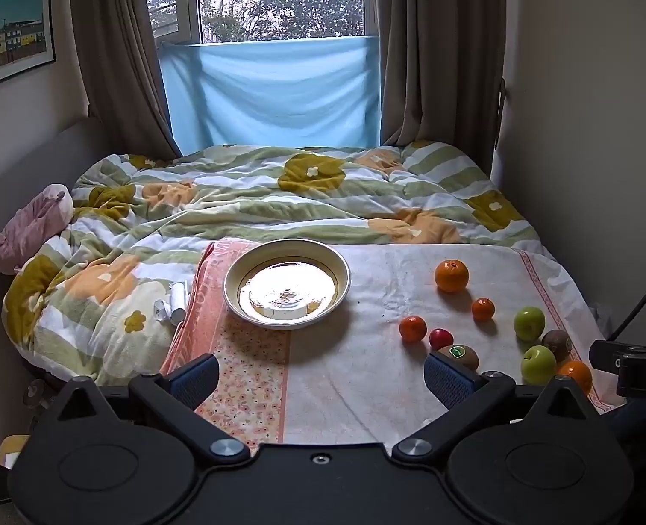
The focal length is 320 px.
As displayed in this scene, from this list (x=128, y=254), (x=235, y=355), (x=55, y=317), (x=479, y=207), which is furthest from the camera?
(x=479, y=207)

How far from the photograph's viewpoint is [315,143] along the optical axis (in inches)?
65.66

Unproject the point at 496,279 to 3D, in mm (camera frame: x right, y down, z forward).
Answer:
(320, 27, 525)

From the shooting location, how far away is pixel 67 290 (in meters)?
0.694

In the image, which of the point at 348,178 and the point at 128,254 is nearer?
the point at 128,254

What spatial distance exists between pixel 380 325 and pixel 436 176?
982mm

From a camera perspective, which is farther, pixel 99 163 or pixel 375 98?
pixel 375 98

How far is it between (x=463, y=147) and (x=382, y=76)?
0.557 metres

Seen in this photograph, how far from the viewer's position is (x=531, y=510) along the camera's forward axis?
0.034 meters

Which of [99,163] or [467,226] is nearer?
[467,226]

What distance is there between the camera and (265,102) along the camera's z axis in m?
1.534

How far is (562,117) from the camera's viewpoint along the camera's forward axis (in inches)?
34.40

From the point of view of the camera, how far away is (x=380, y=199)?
104.6cm

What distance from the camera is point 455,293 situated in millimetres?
502

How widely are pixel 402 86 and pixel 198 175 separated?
99.2 centimetres

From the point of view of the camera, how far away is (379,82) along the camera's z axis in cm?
147.1

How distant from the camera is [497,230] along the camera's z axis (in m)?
0.940

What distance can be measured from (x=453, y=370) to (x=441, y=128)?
4.865ft

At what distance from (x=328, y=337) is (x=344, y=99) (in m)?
1.470

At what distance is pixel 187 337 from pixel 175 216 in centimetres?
77.1

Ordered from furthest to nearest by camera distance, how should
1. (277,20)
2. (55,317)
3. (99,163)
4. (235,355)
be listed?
(277,20), (99,163), (55,317), (235,355)

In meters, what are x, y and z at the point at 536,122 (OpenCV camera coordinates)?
(0.919, -0.622, 1.055)

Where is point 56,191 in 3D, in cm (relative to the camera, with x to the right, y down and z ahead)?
(-96.1, -27.8, 83.3)
